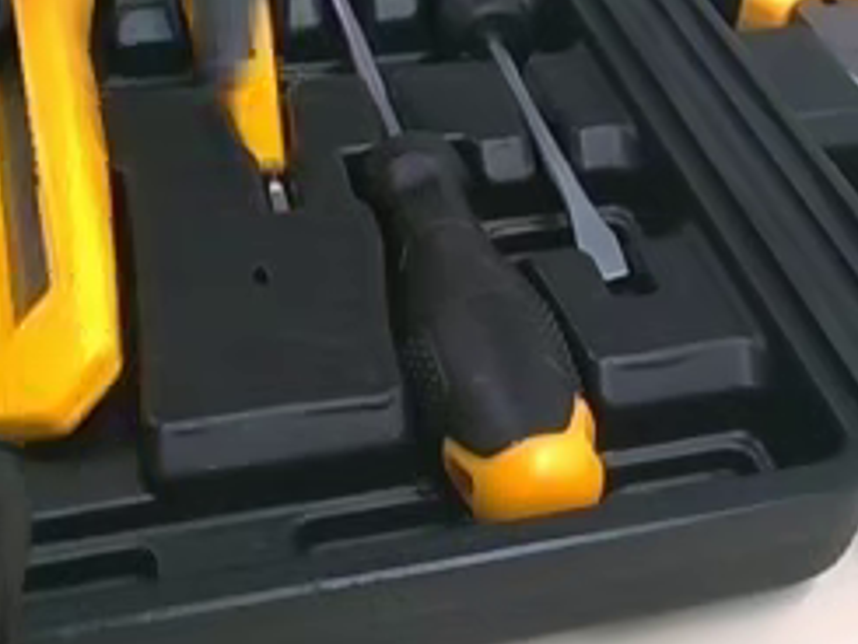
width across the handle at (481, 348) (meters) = 0.022
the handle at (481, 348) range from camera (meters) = 0.201
